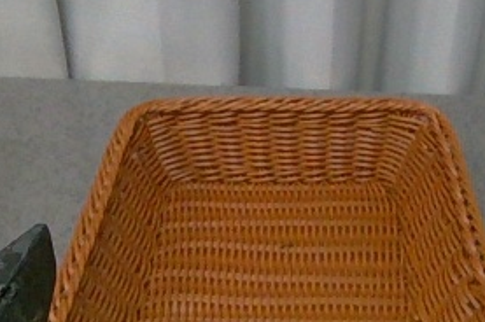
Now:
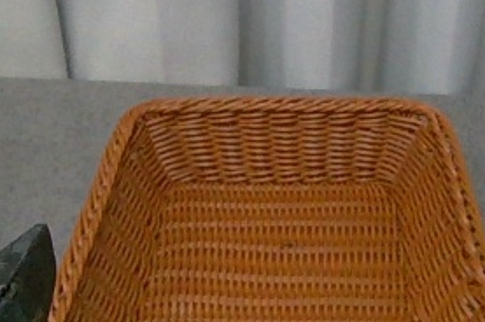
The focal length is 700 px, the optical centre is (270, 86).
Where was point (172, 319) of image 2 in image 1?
[173, 318]
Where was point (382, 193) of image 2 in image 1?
[382, 192]
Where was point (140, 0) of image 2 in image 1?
[141, 0]
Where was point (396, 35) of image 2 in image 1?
[396, 35]
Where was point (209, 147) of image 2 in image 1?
[209, 147]
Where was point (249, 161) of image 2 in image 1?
[249, 161]
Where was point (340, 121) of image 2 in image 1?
[340, 121]
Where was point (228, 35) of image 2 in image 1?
[228, 35]
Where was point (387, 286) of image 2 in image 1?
[388, 285]
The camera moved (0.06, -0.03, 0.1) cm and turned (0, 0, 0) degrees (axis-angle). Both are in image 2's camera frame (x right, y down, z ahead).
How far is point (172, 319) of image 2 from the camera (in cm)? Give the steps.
Match in image 1: (173, 318)
Lens distortion: small
Without the rotation = (173, 318) rotated by (0, 0, 0) degrees = (173, 318)
Disparity in x = 173 - 172 = 1 px, too small to triangulate
Depth ≈ 42.4 cm
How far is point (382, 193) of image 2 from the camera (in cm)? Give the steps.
Match in image 1: (382, 192)
Lens distortion: small
Without the rotation = (382, 192) rotated by (0, 0, 0) degrees = (382, 192)
Disparity in y = 192 - 193 = -1 px, too small to triangulate
Depth ≈ 52.7 cm
